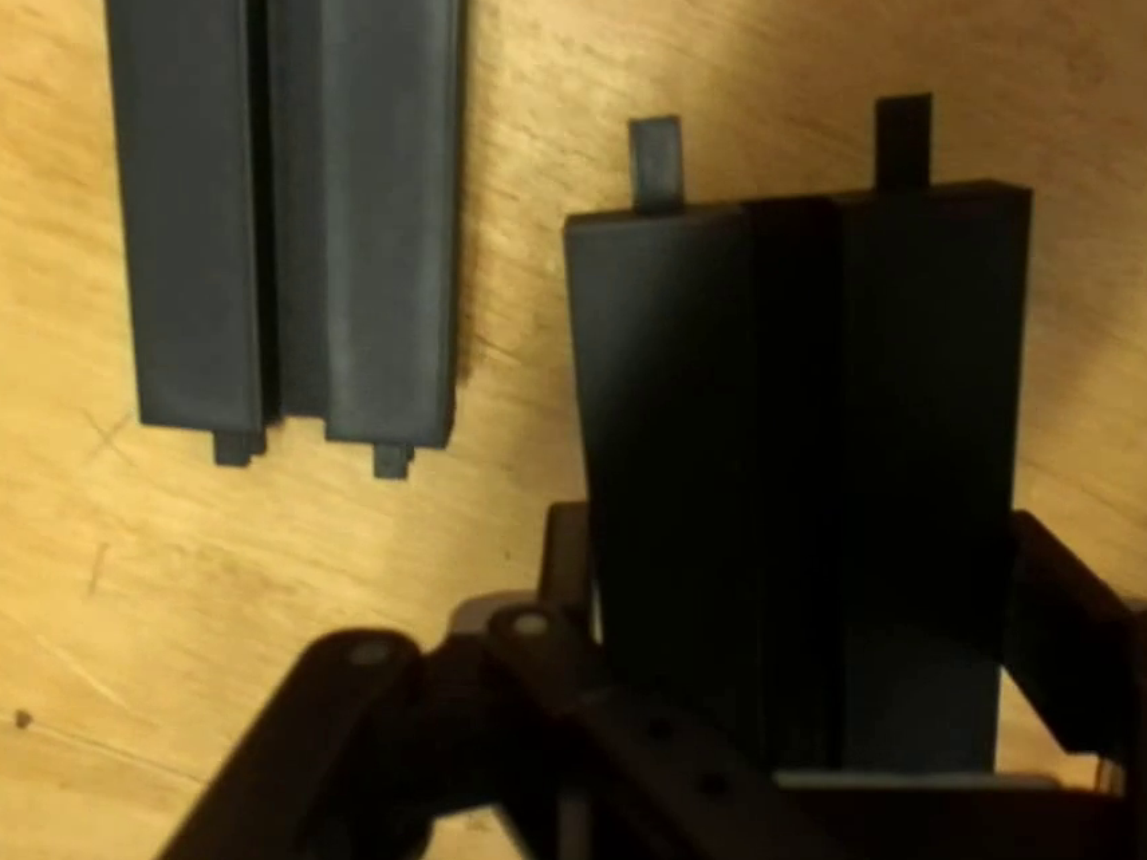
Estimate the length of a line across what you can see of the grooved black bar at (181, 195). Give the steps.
Physical size ≈ 2.9 cm
Edges: (122, 198), (256, 193)
Size in pixels = √((256 - 122)² + (198 - 193)²) = 134 px
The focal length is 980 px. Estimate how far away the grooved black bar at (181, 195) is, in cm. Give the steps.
Distance from the camera = focal length · physical size / size in pixels = 980 · 2.9 / 134 = 21.2 cm
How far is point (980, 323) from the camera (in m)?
0.136
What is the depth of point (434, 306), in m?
0.222
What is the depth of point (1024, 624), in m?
0.149
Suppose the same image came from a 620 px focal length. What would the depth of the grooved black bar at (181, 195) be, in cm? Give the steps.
Distance from the camera = focal length · physical size / size in pixels = 620 · 2.9 / 134 = 13.4 cm
